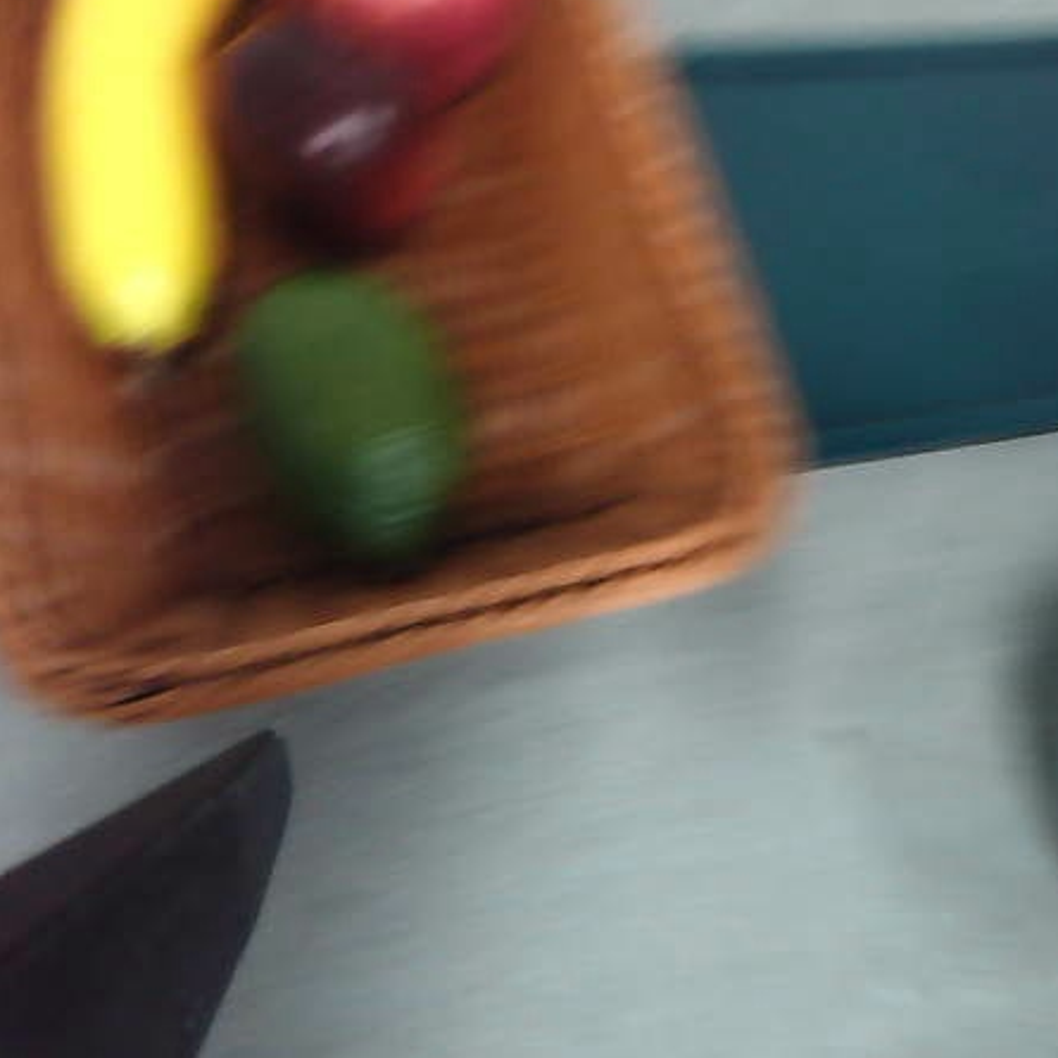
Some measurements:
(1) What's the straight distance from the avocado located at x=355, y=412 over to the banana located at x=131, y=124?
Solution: 4.0 in
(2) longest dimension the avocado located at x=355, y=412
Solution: 3.1 in
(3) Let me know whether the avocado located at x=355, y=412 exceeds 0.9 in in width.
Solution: Yes
